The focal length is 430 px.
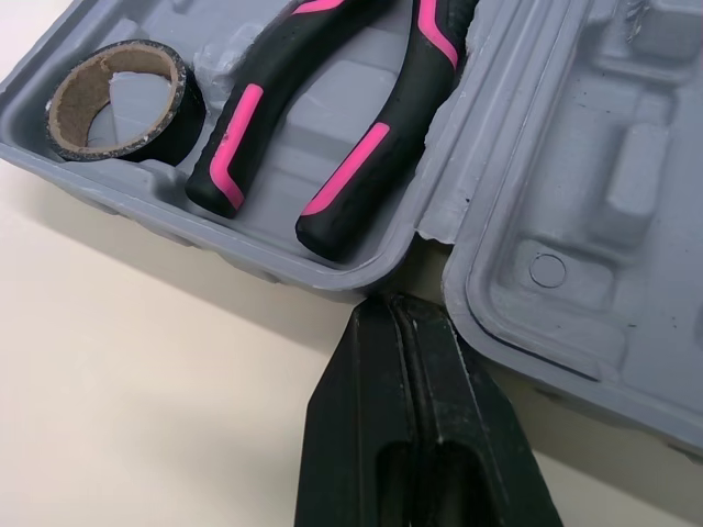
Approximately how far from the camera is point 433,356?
0.074 meters

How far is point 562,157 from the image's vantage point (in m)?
0.102

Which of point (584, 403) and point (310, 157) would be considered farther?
point (310, 157)

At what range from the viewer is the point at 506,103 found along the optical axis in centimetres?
9.4

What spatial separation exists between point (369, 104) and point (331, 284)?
0.058 metres

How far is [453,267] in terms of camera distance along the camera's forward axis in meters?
0.080

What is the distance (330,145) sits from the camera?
11.2cm

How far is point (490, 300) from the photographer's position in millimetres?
76

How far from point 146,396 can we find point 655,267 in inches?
4.66

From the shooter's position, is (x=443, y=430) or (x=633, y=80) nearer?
(x=443, y=430)

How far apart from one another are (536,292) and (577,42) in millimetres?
63

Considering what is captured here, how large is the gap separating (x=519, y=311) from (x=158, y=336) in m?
0.084

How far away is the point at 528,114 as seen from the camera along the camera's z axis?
0.301 ft

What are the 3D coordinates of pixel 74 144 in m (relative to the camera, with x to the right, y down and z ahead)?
(-0.072, -0.031, 0.109)

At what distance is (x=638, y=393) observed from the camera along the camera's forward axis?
0.069m

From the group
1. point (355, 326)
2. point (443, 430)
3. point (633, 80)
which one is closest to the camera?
point (443, 430)

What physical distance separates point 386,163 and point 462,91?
0.024 m

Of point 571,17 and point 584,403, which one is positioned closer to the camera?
point 584,403

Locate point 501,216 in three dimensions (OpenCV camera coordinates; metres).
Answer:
(0.028, -0.009, 0.083)

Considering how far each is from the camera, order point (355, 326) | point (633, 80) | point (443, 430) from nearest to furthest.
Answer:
point (443, 430)
point (355, 326)
point (633, 80)

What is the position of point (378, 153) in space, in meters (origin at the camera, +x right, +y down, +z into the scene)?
(0.005, -0.025, 0.094)

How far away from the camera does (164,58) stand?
118 millimetres

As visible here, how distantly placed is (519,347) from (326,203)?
1.84 inches
